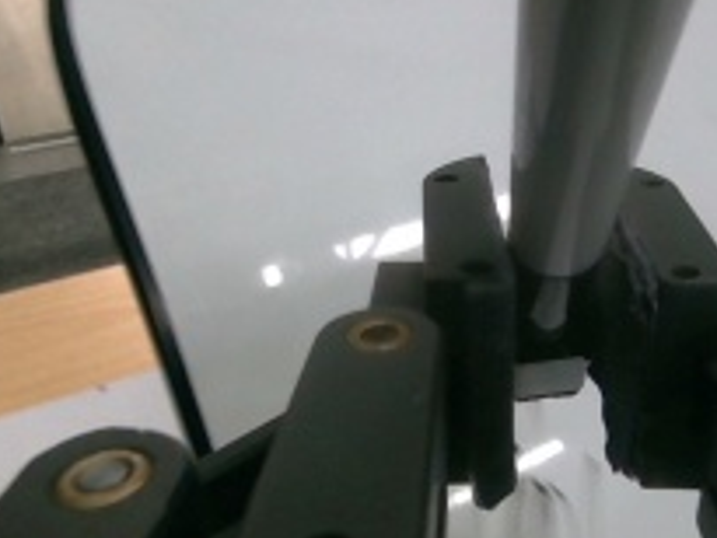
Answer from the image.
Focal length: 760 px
### How far is the surface at <36, 183> from me, looking through this camera?
[A] 147.5 cm
[B] 79.1 cm
[C] 42.5 cm
[A]

### Quick one: how much further out is the surface at <169, 92> than the surface at <564, 365>?
[A] 5.0 cm
[B] 7.3 cm
[C] 3.5 cm
[D] 2.4 cm
[A]

### What's the depth to the surface at <295, 50>?
[A] 7.4 cm
[B] 3.4 cm
[C] 16.2 cm
[D] 1.6 cm
[C]

### Now find how far the surface at <589, 354> is from the surface at <169, 92>.
[A] 6.1 cm
[B] 9.5 cm
[B]

### Need depth of the surface at <127, 103> from the camera.
[A] 26.2 cm
[B] 14.9 cm
[B]

